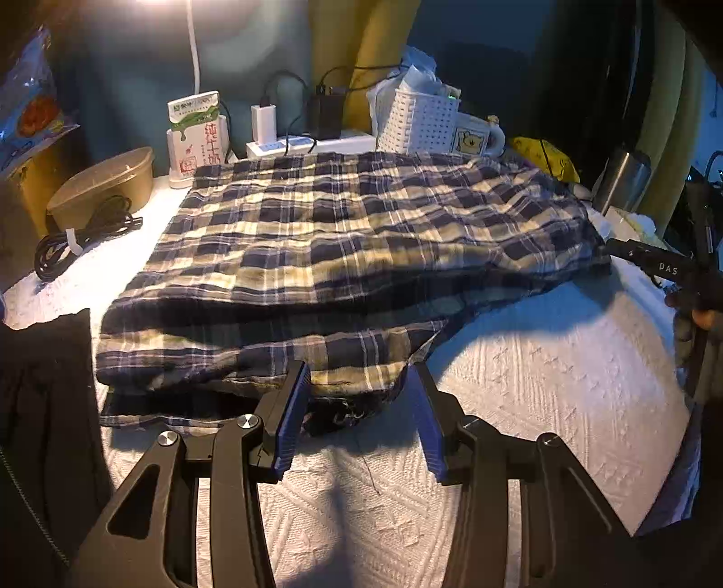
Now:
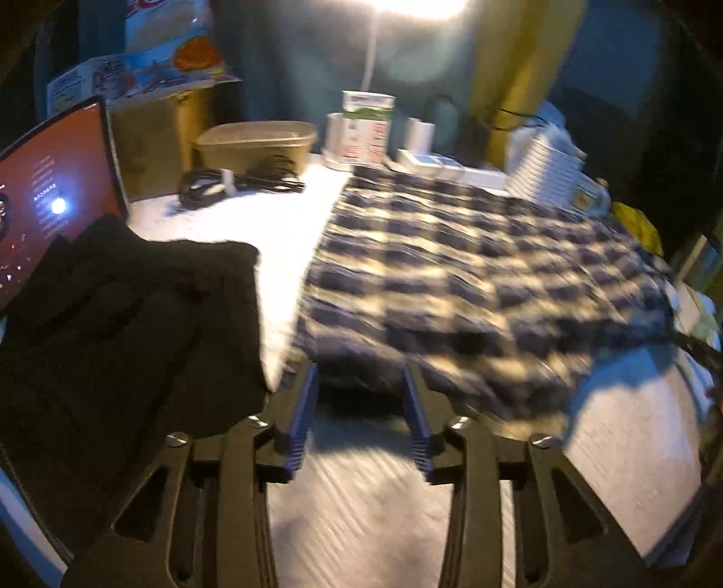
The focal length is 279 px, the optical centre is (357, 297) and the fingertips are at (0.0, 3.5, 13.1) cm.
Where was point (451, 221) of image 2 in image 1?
[287, 192]
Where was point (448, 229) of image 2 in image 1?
[279, 202]
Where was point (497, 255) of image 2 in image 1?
[337, 219]
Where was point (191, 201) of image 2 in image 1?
[47, 273]
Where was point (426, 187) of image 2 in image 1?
[266, 167]
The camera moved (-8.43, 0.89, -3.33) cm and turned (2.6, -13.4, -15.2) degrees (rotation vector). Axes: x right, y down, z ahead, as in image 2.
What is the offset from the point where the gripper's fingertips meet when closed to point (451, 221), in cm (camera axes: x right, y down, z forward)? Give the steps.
Same point in image 1: (287, 192)
Lens distortion: too large to triangulate
Depth ≈ 26.8 cm
Right of the camera ≈ 9.6 cm
Down from the camera ≈ -7.9 cm
From the fingertips = (right, down, depth) − fingertips = (9.6, -7.9, 26.8) − (0.0, 3.5, 13.1) = (9.6, -11.4, 13.7) cm
Between the fingers? no
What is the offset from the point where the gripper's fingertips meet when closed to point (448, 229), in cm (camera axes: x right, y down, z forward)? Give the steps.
Same point in image 1: (279, 202)
Lens distortion: too large to triangulate
Depth ≈ 25.5 cm
Right of the camera ≈ 8.9 cm
Down from the camera ≈ -6.7 cm
From the fingertips = (right, down, depth) − fingertips = (8.9, -6.7, 25.5) − (0.0, 3.5, 13.1) = (8.9, -10.2, 12.4) cm
Between the fingers? no
